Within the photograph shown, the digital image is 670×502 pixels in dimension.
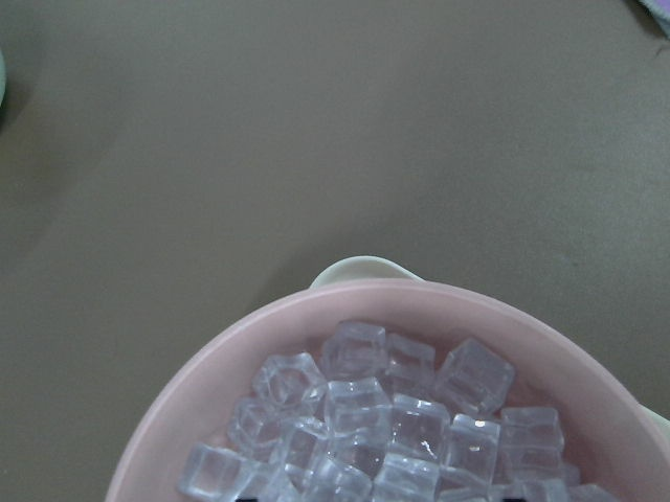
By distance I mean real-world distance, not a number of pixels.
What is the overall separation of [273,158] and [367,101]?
0.233 feet

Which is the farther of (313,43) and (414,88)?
(313,43)

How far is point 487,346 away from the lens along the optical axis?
19.9 cm

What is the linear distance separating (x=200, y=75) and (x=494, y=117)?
0.201 metres

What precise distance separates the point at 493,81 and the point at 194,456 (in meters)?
0.269

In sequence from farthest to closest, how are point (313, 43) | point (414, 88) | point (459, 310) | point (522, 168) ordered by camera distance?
1. point (313, 43)
2. point (414, 88)
3. point (522, 168)
4. point (459, 310)

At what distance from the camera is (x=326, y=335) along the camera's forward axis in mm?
211

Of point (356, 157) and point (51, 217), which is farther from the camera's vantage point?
point (51, 217)

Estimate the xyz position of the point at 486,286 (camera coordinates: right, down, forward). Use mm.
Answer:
(84, 21, 272)

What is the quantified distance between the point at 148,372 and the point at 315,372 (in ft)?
0.430

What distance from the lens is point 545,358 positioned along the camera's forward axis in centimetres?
18.1

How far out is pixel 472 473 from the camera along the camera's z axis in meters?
0.191

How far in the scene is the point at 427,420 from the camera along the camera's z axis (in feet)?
0.653

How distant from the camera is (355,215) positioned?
0.294 m

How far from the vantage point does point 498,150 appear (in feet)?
0.958

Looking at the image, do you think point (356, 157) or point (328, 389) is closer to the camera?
point (328, 389)

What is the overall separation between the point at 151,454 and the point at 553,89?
0.292 metres

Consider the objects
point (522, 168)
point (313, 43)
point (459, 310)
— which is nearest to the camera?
point (459, 310)

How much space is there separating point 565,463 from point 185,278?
0.736ft

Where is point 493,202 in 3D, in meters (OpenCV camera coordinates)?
(0.092, -0.028, 0.284)

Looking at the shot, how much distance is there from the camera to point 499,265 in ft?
0.899

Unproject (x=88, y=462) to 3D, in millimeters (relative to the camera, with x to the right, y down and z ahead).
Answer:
(-143, 124, 279)

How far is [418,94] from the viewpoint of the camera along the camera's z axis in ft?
1.015
